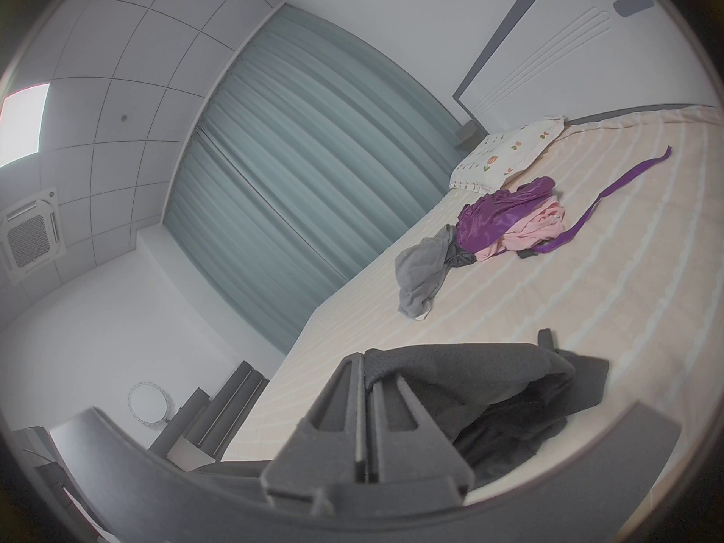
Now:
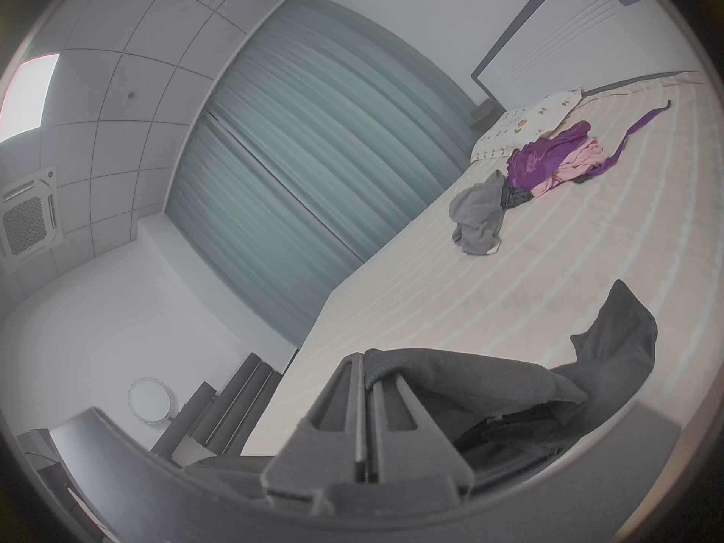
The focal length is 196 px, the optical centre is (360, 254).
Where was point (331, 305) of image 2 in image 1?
[311, 325]
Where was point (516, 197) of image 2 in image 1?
[459, 258]
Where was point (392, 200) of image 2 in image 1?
[374, 222]
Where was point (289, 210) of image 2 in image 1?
[276, 229]
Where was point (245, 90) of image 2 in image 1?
[234, 109]
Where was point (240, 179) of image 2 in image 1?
[231, 197]
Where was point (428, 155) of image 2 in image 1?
[409, 178]
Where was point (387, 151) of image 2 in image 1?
[369, 174]
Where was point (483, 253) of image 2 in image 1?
[413, 318]
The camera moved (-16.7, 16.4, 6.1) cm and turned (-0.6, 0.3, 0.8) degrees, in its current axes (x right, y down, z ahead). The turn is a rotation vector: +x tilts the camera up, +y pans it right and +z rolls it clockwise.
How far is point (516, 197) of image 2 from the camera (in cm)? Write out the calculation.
In image 1: (459, 258)
Lens distortion: too large to triangulate
Depth by eye ≈ 45.7 cm
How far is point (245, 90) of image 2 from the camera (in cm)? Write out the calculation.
In image 1: (234, 109)
Lens distortion: too large to triangulate
Depth by eye ≈ 141.9 cm
